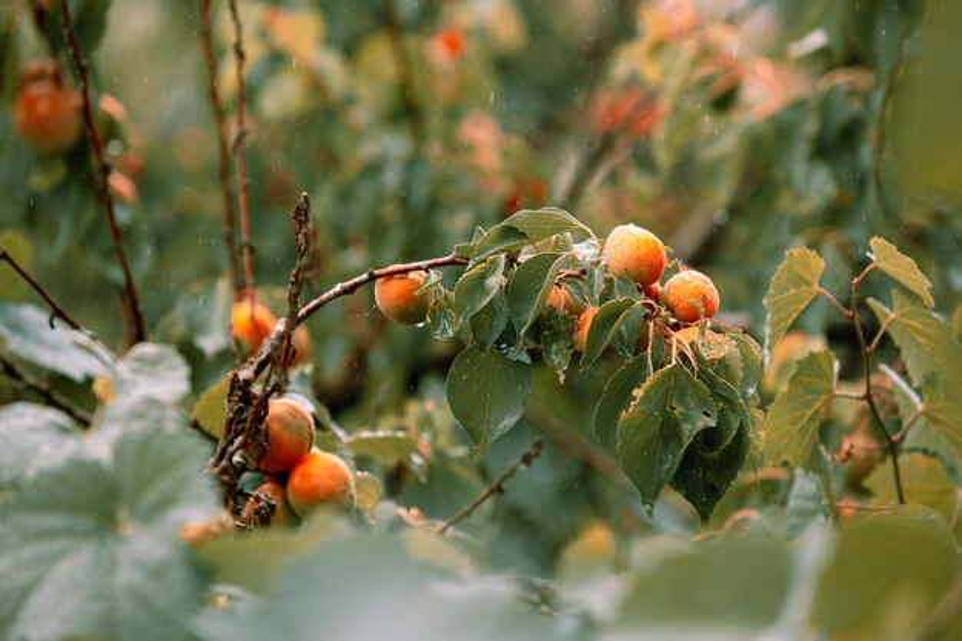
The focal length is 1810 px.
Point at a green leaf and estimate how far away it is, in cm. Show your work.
Location: (661, 428)
Endpoints: (635, 486), (687, 371)
Apparent size = sqrt((687 - 635)**2 + (486 - 371)**2) = 126 px
True size ~ 7.6 cm
Depth = focal length * true size / apparent size = 1810 * 7.6 / 126 = 109.2 cm
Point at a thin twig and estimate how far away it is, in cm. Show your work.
Location: (870, 395)
Endpoints: (852, 282), (901, 503)
Apparent size = sqrt((901 - 852)**2 + (503 - 282)**2) = 226 px
True size ~ 17.3 cm
Depth = focal length * true size / apparent size = 1810 * 17.3 / 226 = 138.6 cm
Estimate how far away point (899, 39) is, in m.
1.907
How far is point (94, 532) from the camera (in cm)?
89.7
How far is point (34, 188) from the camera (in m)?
1.878
